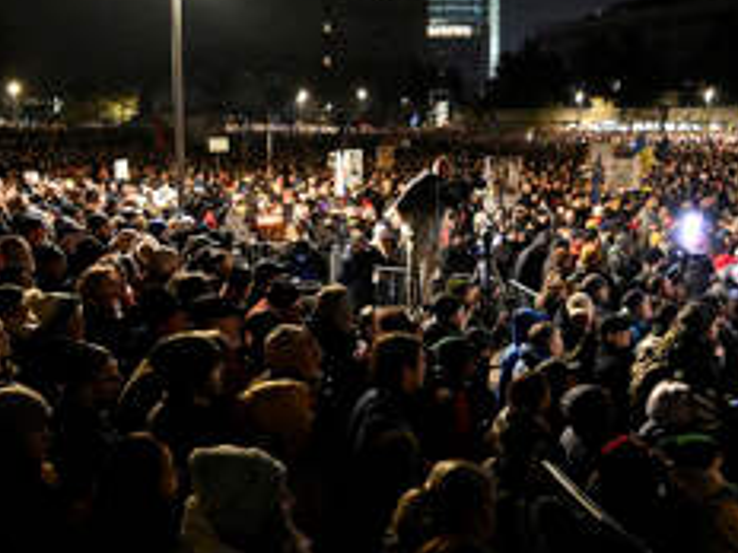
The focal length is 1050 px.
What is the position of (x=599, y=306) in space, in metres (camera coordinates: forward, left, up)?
(9.25, -1.92, -0.26)

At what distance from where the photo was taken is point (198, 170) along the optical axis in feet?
97.6

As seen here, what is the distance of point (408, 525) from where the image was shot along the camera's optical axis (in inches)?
135

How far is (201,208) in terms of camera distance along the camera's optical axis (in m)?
16.7

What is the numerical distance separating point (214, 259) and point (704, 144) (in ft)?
153

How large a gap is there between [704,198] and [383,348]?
1952cm

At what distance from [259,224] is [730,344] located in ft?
28.8

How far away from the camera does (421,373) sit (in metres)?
5.16

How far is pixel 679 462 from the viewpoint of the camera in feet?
14.0

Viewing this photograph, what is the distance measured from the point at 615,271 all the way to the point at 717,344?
14.4ft

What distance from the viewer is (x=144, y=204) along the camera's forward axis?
15265 mm

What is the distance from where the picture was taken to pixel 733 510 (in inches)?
163

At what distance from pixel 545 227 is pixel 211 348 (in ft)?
37.2

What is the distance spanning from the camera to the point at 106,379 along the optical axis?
4.24 meters

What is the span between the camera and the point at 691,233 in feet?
46.0

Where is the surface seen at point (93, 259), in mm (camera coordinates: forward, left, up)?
(8723, 2333, 152)

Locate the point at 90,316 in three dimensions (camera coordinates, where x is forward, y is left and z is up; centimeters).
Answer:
(667, 181, -25)
